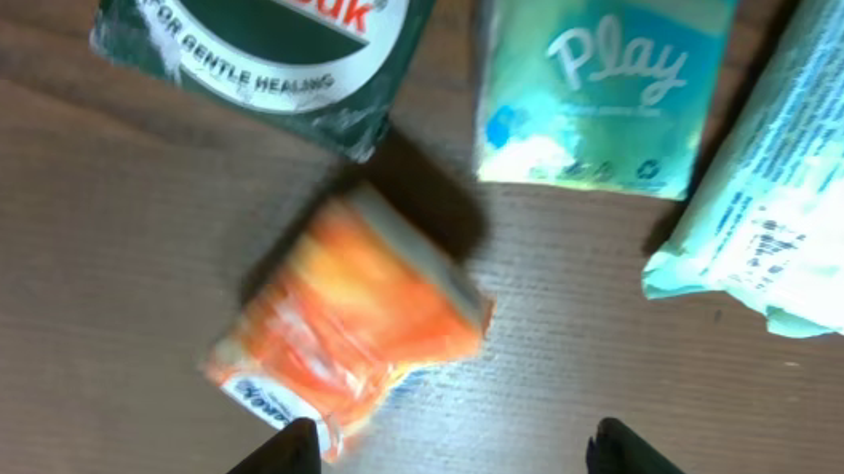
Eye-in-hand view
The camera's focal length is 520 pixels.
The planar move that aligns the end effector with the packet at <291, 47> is 32 mm left and 66 mm up.
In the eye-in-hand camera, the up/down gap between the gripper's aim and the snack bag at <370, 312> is 4 mm up.
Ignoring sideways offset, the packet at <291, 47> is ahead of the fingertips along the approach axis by 46 mm.
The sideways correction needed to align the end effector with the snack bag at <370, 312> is 19 mm left.
